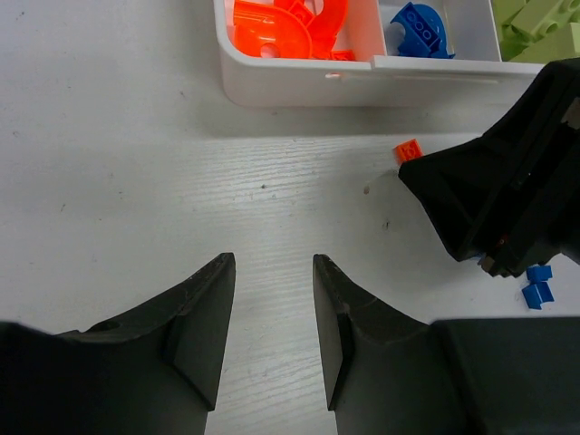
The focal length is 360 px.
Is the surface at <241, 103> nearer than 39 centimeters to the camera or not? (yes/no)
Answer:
Yes.
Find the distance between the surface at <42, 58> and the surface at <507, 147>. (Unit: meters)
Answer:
roughly 0.242 meters
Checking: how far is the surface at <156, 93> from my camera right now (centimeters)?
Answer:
It's 20.6 centimeters away.
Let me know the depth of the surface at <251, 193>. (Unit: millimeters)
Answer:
It's roughly 215 millimeters from the lens.
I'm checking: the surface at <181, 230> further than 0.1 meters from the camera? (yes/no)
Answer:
Yes.
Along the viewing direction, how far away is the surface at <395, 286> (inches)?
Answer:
It's 9.3 inches away.
